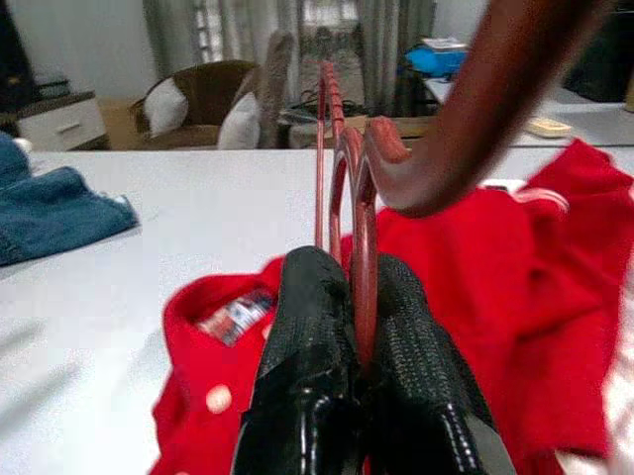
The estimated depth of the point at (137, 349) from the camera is 11.2 in.
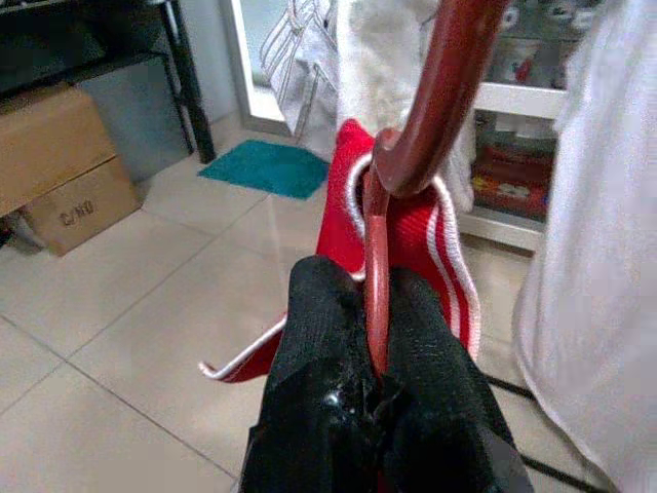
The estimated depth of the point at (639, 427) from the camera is 21.5 in.
